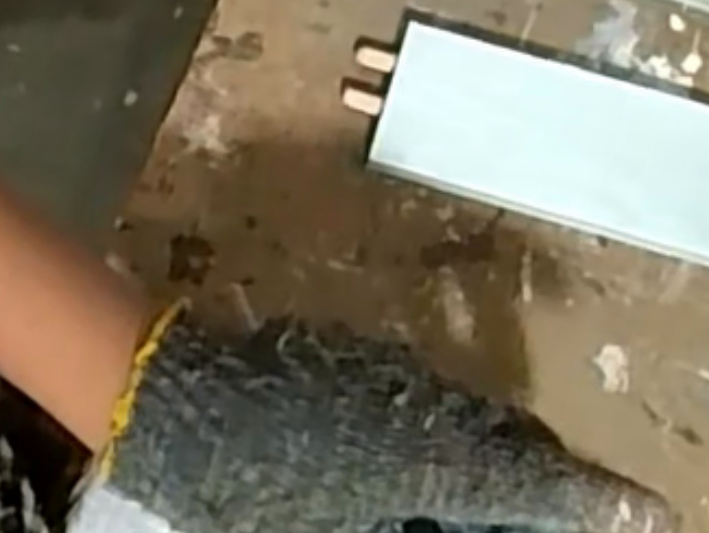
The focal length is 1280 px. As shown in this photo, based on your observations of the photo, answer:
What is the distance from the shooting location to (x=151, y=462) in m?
0.385

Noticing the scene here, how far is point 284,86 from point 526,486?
23.6cm

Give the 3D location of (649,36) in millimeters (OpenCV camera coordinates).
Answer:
(130, -101, 561)

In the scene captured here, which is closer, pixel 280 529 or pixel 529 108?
pixel 280 529

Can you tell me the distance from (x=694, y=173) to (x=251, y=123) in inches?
7.37

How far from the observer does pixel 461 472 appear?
37.4 centimetres

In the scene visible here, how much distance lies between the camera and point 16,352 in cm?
39.2

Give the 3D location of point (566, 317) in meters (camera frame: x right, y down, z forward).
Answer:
(0.088, 0.021, 0.535)

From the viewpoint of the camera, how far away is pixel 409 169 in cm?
52.8

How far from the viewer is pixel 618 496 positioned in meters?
0.387

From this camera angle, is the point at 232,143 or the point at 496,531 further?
the point at 232,143

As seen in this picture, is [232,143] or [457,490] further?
[232,143]

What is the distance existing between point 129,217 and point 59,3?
3.175ft

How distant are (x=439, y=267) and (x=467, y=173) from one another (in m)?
0.041

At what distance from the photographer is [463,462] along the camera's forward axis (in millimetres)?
375

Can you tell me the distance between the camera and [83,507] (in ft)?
1.467

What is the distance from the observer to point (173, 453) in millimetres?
382

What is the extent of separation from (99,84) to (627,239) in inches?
38.41

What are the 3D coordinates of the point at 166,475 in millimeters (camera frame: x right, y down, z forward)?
(-56, 62, 385)

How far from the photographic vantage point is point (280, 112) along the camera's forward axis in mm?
547

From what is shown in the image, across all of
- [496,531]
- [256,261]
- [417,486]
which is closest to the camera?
[417,486]

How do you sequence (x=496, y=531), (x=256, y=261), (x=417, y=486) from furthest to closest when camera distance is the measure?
(x=256, y=261) > (x=496, y=531) > (x=417, y=486)

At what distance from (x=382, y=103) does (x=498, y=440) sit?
0.640 ft
